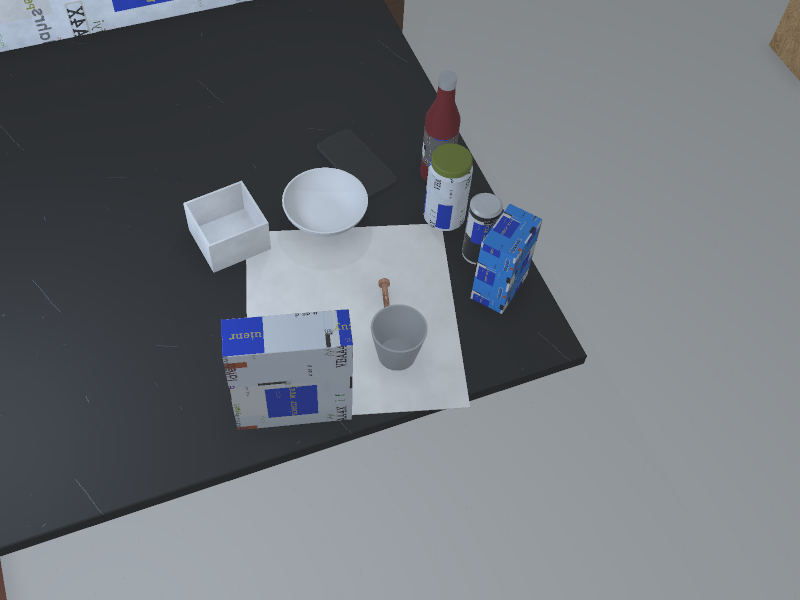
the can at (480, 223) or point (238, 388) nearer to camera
Point (238, 388).
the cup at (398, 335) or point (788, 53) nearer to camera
The cup at (398, 335).
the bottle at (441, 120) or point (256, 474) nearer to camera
The bottle at (441, 120).
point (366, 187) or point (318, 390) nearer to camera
Point (318, 390).
